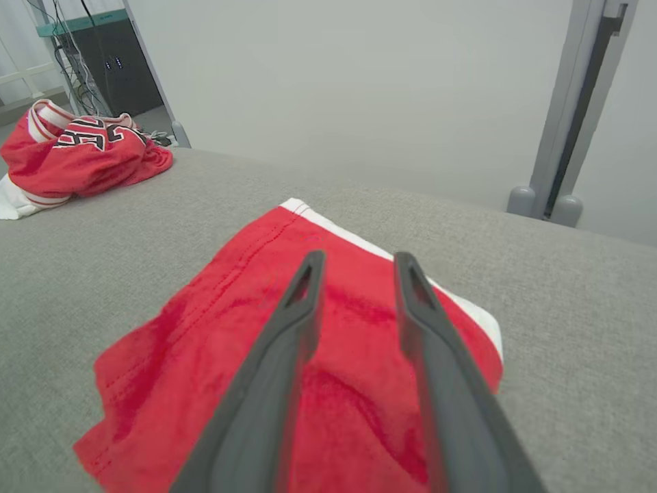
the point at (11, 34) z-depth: 262 cm
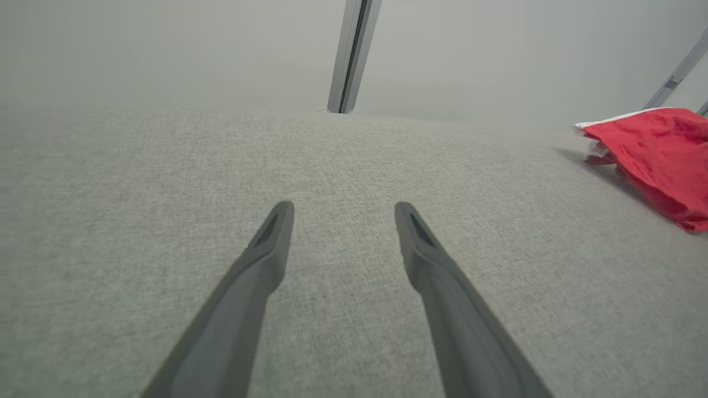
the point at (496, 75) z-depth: 66 cm
